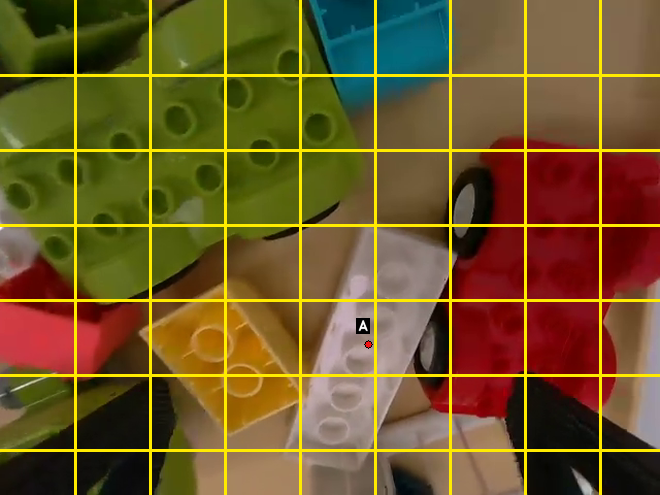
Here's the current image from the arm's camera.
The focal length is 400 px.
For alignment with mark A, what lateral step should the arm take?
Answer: Right by 10 mm
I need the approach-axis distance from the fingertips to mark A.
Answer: 42 mm
